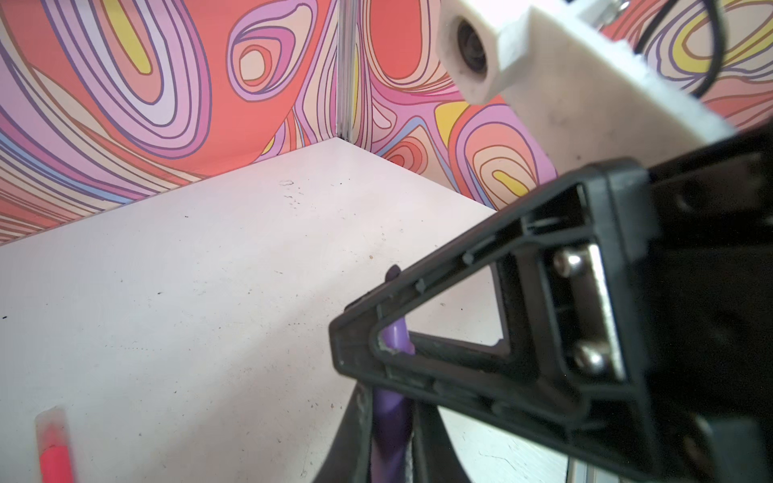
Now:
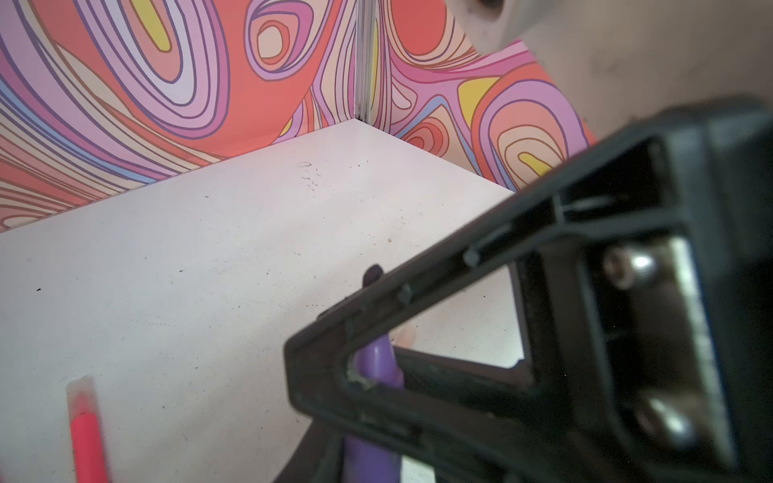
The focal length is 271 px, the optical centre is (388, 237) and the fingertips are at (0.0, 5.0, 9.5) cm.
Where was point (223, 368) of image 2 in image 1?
[203, 391]
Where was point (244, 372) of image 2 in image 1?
[225, 395]
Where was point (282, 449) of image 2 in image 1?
[263, 470]
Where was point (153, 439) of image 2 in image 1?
[129, 469]
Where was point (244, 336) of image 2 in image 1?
[225, 357]
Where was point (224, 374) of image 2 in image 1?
[204, 397]
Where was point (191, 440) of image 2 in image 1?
[169, 468]
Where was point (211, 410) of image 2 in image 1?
[190, 435]
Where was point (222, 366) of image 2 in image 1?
[202, 390]
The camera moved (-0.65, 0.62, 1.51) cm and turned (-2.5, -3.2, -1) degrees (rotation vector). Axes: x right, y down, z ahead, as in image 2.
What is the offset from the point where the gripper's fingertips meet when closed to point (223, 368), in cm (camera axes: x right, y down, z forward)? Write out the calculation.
Match in image 1: (203, 391)
Lens distortion: small
Without the rotation = (203, 391) rotated by (2.5, 3.2, 1) degrees = (226, 368)
Shift in x = 226 - 223 = 3 px, too small to triangulate
Depth by eye: about 27.4 cm
Right of the camera: about -16.7 cm
Down from the camera: about 12.5 cm
From the fingertips = (right, down, depth) - fingertips = (-16.7, 12.5, 27.4) - (0.0, 5.0, 9.5) = (-16.7, 7.5, 17.9) cm
If I closed now, would that point be between the fingertips? no
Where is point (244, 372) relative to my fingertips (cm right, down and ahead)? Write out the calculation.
Match in image 1: (225, 395)
Lens distortion: small
Without the rotation = (225, 395) rotated by (2.5, 3.2, 1) degrees = (246, 372)
Shift in x = 246 - 244 = 2 px, too small to triangulate
Depth by eye: about 27.4 cm
Right of the camera: about -14.5 cm
Down from the camera: about 12.9 cm
From the fingertips = (right, down, depth) - fingertips = (-14.5, 12.9, 27.4) - (0.0, 5.0, 9.5) = (-14.5, 7.9, 17.9) cm
If I closed now, would that point be between the fingertips? no
